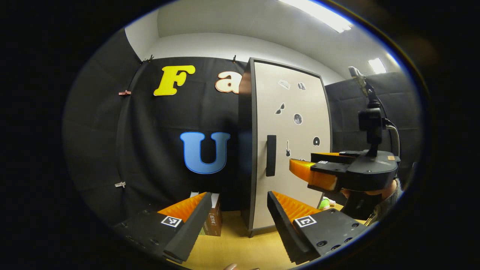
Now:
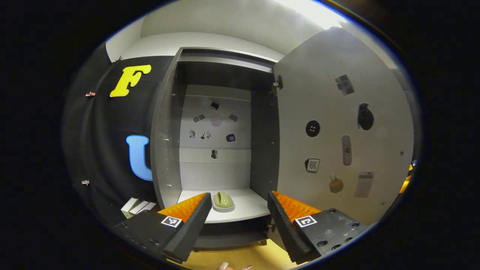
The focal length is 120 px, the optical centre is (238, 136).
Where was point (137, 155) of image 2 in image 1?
[193, 151]
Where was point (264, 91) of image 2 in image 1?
hidden
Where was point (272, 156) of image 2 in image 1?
hidden
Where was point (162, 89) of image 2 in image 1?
[255, 95]
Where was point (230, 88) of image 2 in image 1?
hidden
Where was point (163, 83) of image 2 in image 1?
[254, 89]
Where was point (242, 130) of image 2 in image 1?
hidden
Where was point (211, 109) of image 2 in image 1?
hidden
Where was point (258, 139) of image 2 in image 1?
hidden
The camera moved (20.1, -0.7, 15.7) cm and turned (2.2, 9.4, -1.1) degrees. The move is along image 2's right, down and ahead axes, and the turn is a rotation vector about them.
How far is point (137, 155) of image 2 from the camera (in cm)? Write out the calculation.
In image 1: (193, 151)
Lens distortion: too large to triangulate
Depth by eye: about 54.3 cm
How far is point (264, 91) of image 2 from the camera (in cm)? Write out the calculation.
In image 1: hidden, so can't triangulate
Depth by eye: about 49.0 cm
